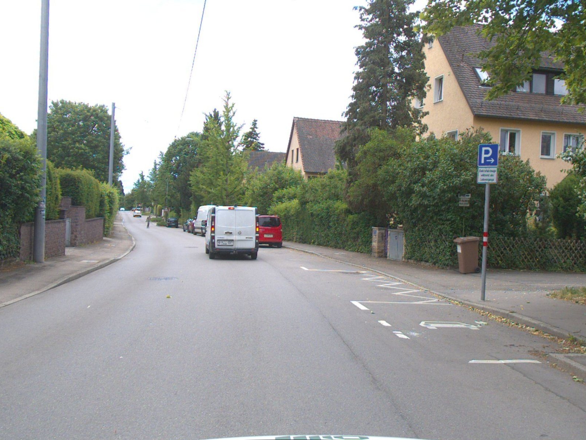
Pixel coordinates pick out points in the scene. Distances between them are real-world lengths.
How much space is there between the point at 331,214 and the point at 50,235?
14.8 m

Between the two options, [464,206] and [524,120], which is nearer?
[464,206]

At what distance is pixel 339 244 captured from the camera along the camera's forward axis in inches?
1175

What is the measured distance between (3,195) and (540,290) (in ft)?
43.2

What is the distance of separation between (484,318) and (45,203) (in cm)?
1262

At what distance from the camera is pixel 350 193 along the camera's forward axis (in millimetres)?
26859

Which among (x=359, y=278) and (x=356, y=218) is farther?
(x=356, y=218)

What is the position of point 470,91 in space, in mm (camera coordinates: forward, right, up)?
(27427, 8211, 5663)

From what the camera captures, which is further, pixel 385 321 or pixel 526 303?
pixel 526 303

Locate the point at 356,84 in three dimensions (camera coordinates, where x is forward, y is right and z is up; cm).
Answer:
(2535, 272, 552)

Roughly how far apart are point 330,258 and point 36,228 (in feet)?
39.1

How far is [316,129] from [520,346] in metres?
53.7

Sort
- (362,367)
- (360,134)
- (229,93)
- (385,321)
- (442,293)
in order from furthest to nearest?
1. (229,93)
2. (360,134)
3. (442,293)
4. (385,321)
5. (362,367)

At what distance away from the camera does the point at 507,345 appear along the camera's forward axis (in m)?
7.73

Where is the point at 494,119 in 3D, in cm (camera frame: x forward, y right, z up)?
(2714, 928, 441)

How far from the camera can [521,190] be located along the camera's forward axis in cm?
2015

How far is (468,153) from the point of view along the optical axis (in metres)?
19.9

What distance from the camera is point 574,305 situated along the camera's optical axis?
10.8m

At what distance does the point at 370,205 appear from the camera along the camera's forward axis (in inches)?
991

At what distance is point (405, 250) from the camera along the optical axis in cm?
2249

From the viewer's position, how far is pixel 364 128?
24.9m

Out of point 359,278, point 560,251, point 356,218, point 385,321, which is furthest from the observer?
point 356,218

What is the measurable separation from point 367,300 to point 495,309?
8.63 ft
